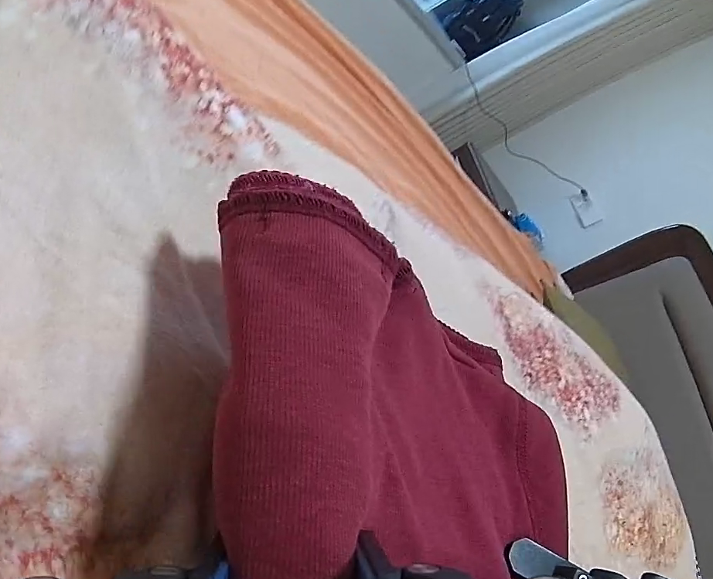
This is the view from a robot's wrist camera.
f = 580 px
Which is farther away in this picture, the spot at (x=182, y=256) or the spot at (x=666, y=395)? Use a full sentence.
Out of the spot at (x=182, y=256) and the spot at (x=666, y=395), the one further from the camera is the spot at (x=666, y=395).

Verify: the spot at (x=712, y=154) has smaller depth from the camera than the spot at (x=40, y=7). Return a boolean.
False

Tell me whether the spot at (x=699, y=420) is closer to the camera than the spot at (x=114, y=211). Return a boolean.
False

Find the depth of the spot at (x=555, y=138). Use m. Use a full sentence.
The distance between the lens and the spot at (x=555, y=138) is 2.46 m.

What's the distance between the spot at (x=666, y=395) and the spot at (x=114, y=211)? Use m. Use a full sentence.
The vector from the spot at (x=666, y=395) to the spot at (x=114, y=211) has a length of 1.70 m.

